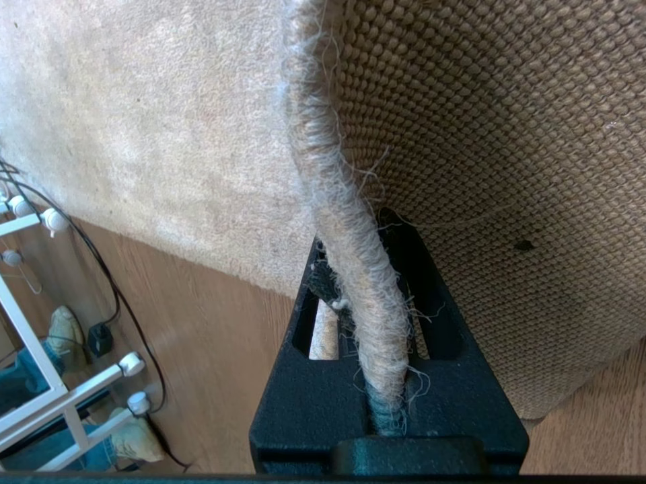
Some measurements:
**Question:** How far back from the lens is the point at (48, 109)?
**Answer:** 70.9 centimeters

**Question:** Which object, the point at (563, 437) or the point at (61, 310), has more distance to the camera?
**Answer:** the point at (61, 310)

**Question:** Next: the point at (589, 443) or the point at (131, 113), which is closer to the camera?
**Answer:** the point at (589, 443)

